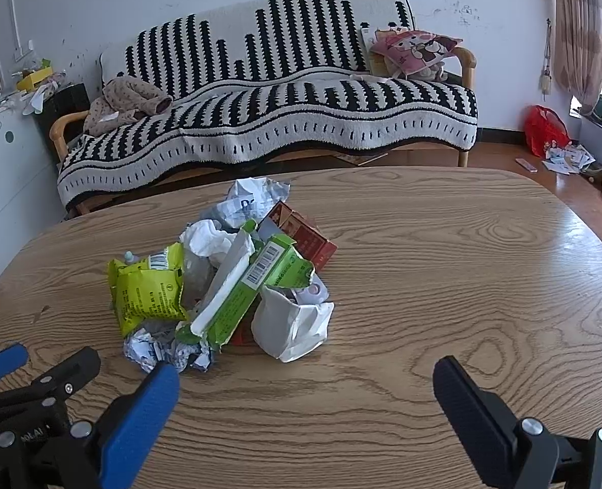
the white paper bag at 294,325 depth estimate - 0.217 meters
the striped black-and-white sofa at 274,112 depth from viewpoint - 0.928 meters
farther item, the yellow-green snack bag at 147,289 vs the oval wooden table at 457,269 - the oval wooden table
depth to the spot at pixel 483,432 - 0.064 meters
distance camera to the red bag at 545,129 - 1.480 meters
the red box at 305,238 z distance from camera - 0.315 meters
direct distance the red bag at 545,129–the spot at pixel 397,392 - 2.191 meters
